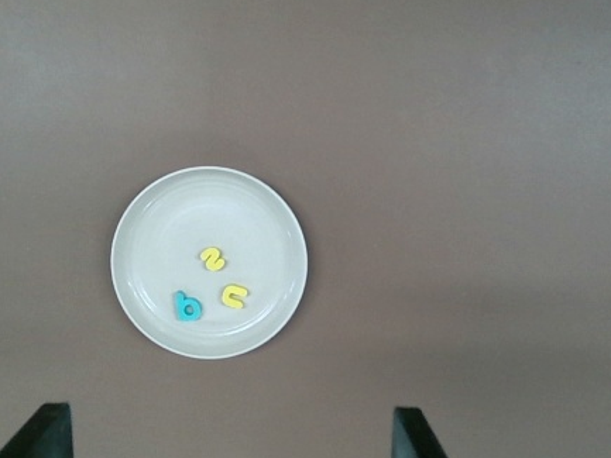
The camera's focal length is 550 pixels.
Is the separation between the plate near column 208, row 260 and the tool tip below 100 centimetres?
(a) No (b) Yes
(b)
